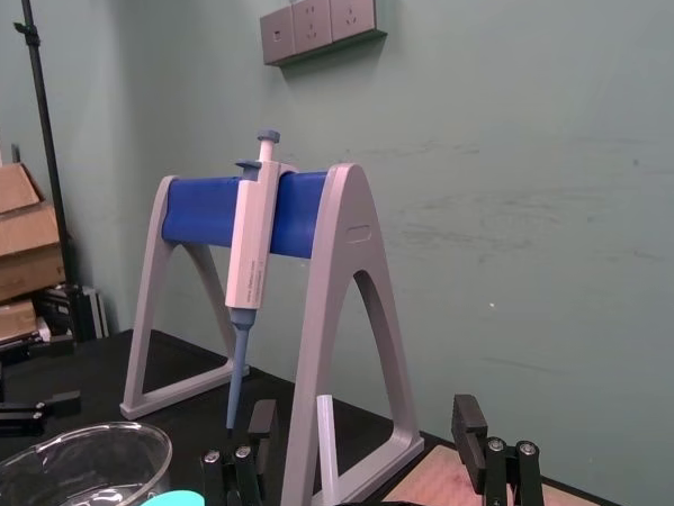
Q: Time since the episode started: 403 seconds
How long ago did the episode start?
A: 403 seconds ago
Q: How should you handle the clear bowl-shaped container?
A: Grip it gently and keep it level, since it looks like glass and could crack or spill.
Q: Say the depth of pixel (422, 109). Use inches. Reply in plain English.
A: It's roughly 27.2 inches from the lens.
Q: Pixel (429, 2) and the spot at (326, 452): which is further from the camera? Reply in plain English.
A: That's pixel (429, 2).
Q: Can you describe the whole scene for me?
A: A white and blue pipette hangs on a stand with a blue crossbar, on a black table beside a pale green wall. A clear round container sits at the lower left, and black gripper parts show along the bottom. Cardboard boxes are stacked on the left, and a panel of sockets is mounted high on the wall.
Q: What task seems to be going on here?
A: It looks like a lab task that involves using a pipette, perhaps to transfer liquid.
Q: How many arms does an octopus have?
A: An octopus has eight arms.
